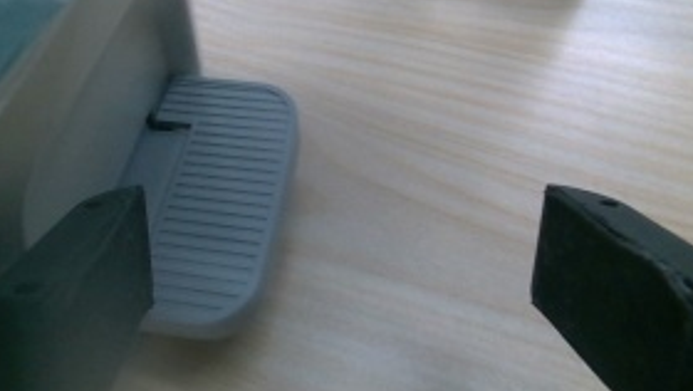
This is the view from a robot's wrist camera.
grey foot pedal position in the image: (219,194)
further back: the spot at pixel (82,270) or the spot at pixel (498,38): spot at pixel (498,38)
